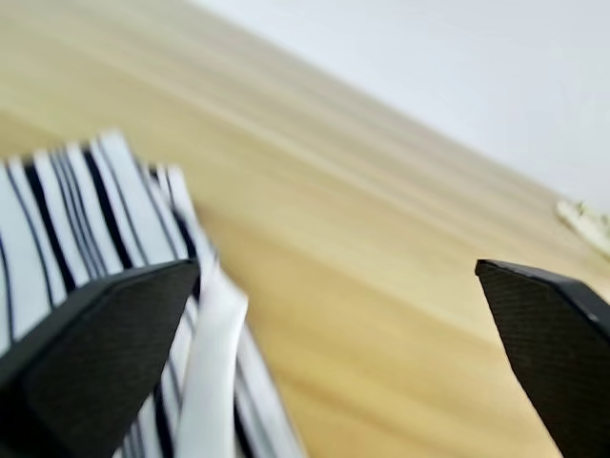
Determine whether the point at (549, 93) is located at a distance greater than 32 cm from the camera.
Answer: Yes.
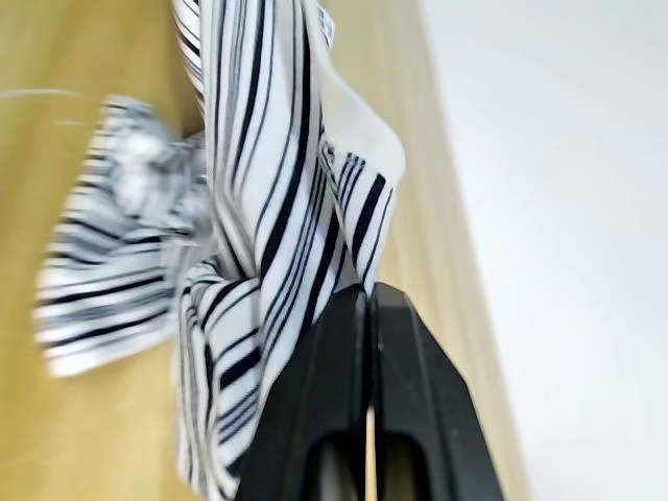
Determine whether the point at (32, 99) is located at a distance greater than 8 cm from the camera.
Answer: Yes.
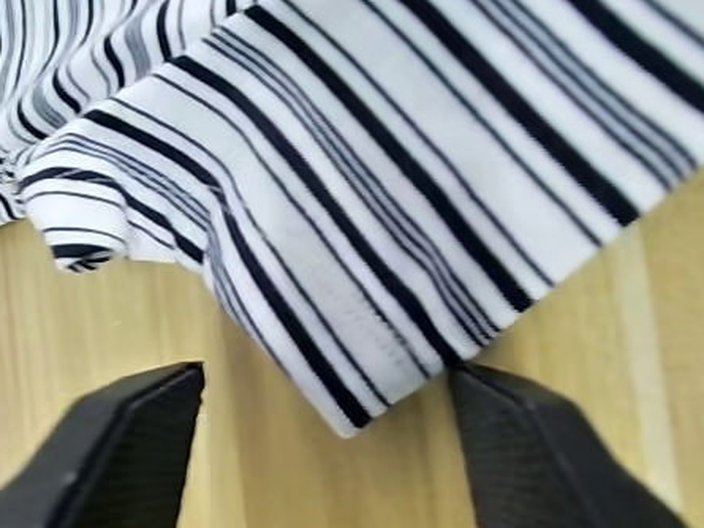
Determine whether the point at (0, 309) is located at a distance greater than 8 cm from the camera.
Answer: Yes.
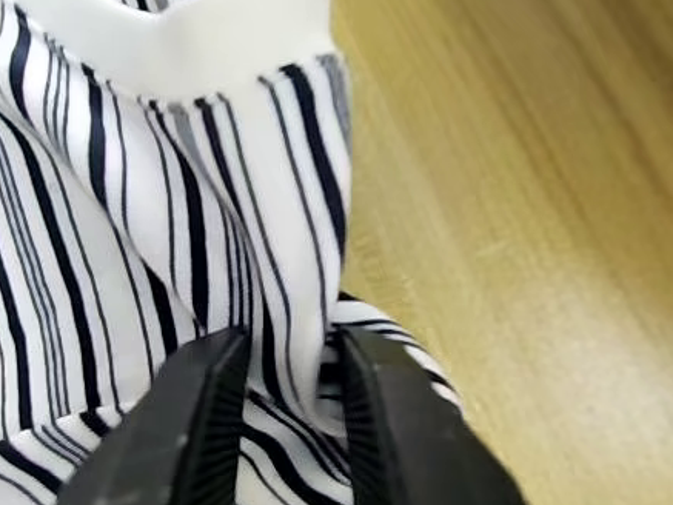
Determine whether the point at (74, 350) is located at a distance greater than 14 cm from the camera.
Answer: No.
